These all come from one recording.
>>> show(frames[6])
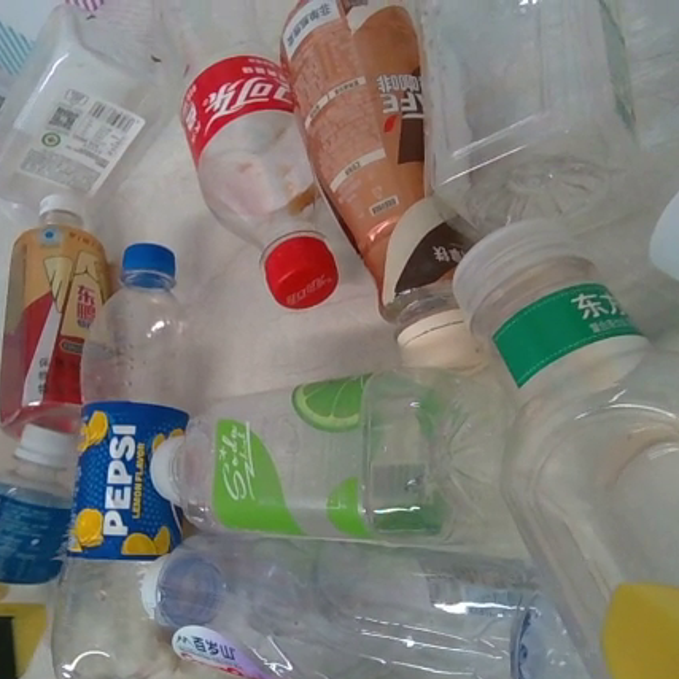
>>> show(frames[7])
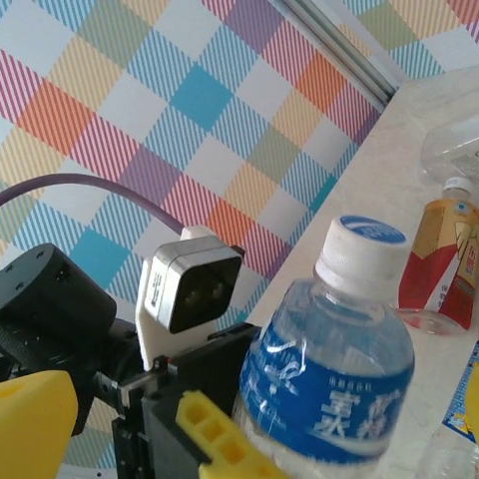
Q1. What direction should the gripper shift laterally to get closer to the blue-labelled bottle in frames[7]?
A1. Right.

